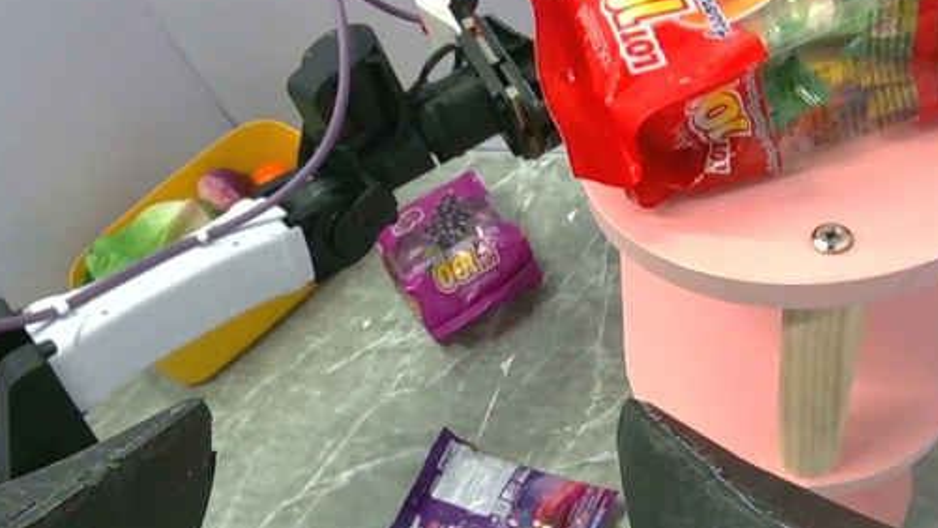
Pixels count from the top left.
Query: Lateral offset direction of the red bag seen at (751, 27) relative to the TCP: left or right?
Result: right
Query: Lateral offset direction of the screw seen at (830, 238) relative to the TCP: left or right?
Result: right
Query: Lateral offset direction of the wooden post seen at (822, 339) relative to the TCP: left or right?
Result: right
